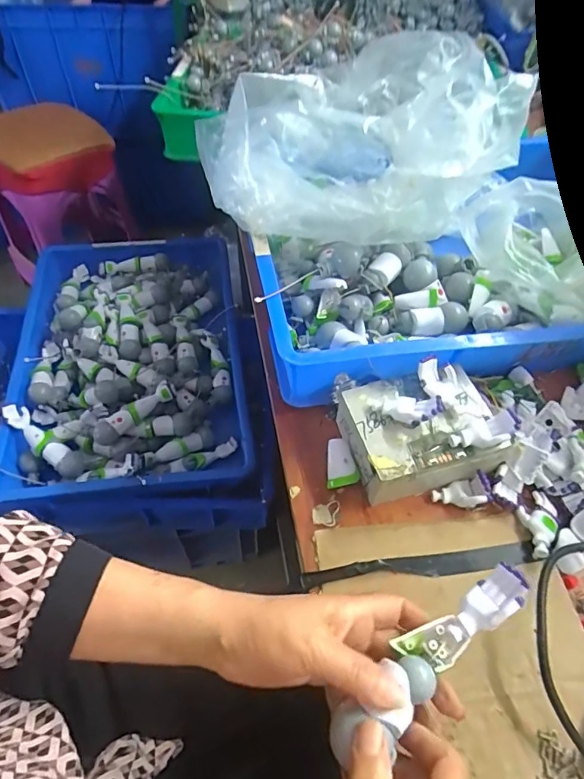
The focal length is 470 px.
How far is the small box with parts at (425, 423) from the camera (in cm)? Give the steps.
Edge pixels: (356, 465), (509, 413)
Actual span ≈ 14.5 cm
Apparent span = √((509 - 356)² + (465 - 413)²) = 162 px
Depth = focal length · actual span / apparent span = 470 · 14.5 / 162 = 42.1 cm
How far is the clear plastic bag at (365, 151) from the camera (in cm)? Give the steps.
Edge pixels: (196, 134), (523, 134)
Actual span ≈ 35.6 cm
Apparent span = 523 - 196 = 327 px
Depth = focal length · actual span / apparent span = 470 · 35.6 / 327 = 51.2 cm
